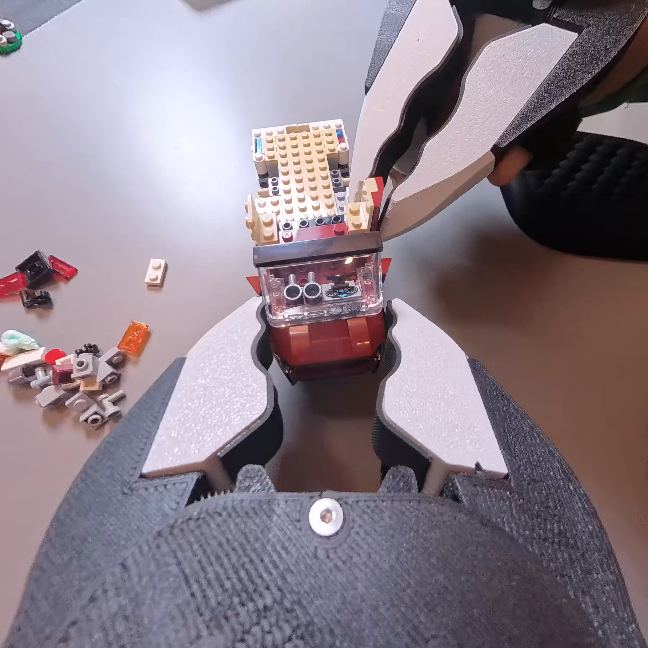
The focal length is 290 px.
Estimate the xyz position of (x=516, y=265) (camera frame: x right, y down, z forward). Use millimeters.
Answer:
(147, -44, 216)

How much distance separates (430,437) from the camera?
2.65 inches

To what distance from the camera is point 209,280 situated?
178mm

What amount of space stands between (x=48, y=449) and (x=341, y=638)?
0.17 m

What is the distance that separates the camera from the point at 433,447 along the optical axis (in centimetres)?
6.5

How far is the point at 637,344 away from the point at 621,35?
0.21m

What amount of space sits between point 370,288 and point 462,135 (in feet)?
0.23

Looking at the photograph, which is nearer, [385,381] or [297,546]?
[297,546]

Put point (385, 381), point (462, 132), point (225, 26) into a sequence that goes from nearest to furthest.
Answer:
point (385, 381), point (462, 132), point (225, 26)

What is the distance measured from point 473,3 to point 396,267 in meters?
0.12

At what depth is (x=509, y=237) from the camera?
0.738 ft

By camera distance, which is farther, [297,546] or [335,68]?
[335,68]

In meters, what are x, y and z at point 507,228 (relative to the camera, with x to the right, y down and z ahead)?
(0.148, -0.077, 0.228)

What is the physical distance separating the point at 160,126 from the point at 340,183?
0.15 m

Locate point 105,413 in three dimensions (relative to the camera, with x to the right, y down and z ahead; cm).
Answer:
(-10.5, 4.3, 14.0)

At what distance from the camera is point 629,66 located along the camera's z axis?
130 mm

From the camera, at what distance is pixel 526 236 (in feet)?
0.75

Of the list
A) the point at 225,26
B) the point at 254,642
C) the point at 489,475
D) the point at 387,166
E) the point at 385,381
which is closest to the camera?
the point at 254,642

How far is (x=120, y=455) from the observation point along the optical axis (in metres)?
0.06

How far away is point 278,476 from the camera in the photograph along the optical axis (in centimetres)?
14.6

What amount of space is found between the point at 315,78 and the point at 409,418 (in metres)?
0.31

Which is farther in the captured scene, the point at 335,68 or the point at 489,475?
the point at 335,68

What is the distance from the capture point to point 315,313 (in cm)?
11.7
